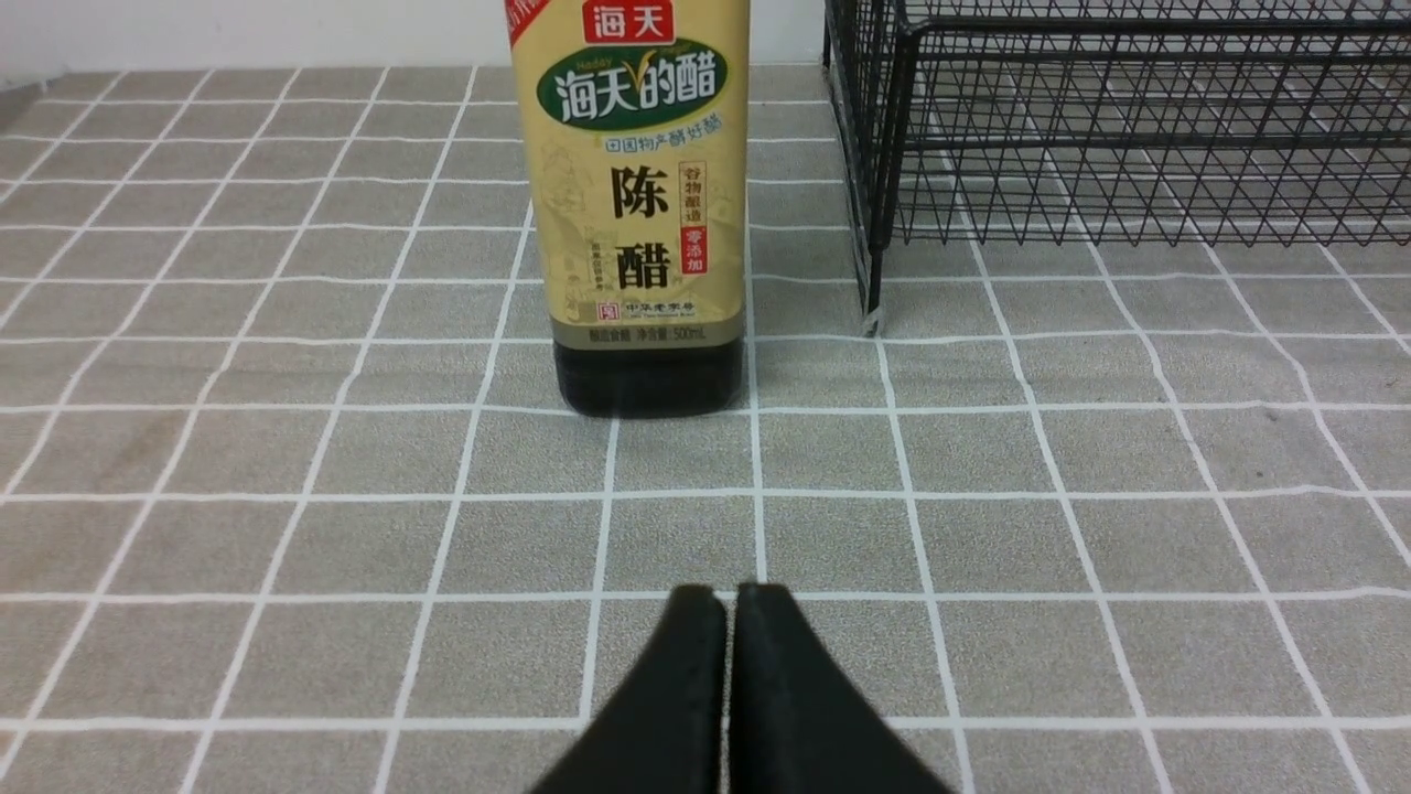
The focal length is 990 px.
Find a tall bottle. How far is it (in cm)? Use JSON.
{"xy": [629, 64], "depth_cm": 26.4}
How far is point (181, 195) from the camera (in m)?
0.460
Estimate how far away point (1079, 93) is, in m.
0.514
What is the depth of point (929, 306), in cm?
39.0
